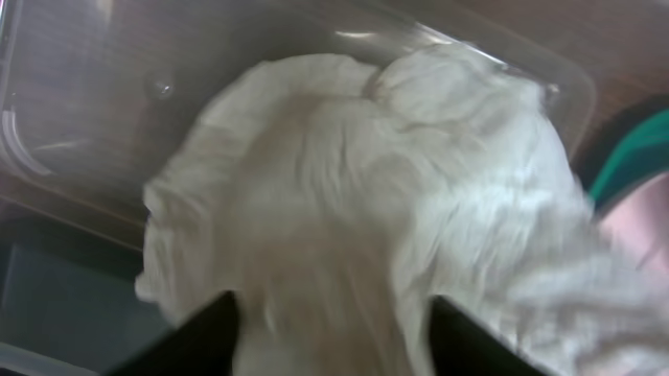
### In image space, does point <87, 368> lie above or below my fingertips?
Below.

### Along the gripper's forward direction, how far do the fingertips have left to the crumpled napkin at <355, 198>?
About 4.0 cm.

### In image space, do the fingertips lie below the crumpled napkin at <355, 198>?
Yes.

